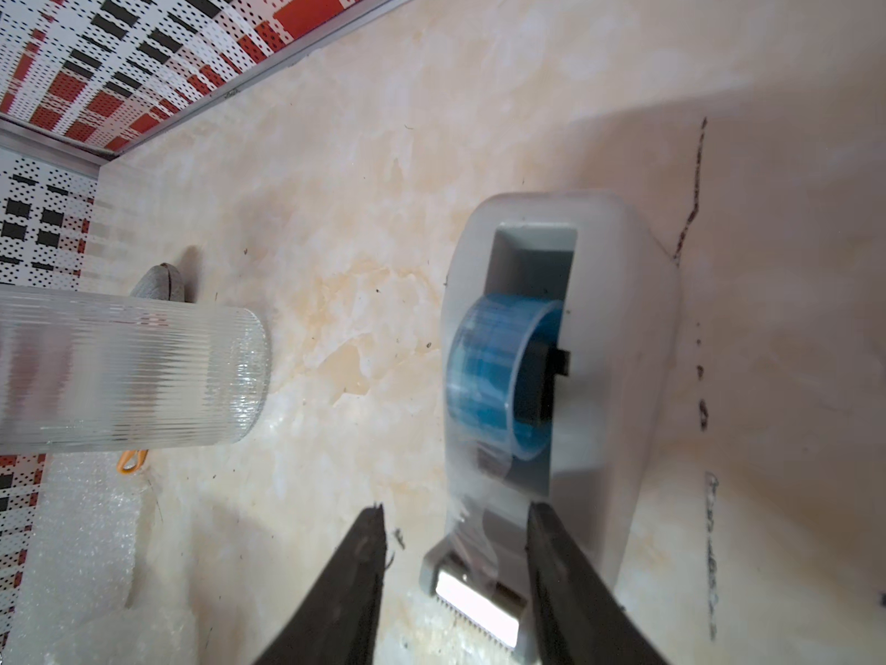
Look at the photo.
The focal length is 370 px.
claw alignment to the tape dispenser at pixel (606, 345): 0.03m to the right, 0.05m up
